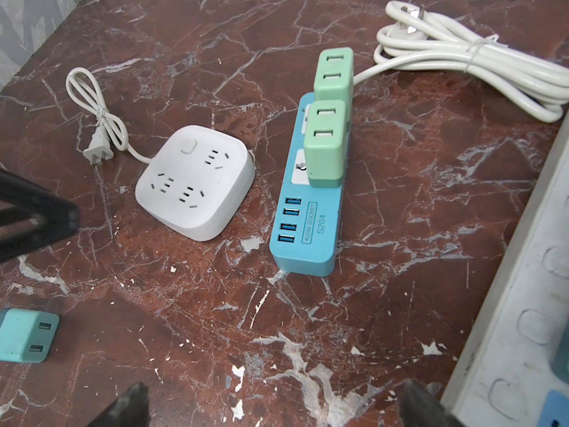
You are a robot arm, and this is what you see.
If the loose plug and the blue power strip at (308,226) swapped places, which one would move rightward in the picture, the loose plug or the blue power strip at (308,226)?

The loose plug

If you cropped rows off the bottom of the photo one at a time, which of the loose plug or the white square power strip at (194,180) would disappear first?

The loose plug

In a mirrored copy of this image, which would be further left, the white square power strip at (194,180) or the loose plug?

The white square power strip

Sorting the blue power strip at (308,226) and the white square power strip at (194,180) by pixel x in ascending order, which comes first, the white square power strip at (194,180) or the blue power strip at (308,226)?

The white square power strip

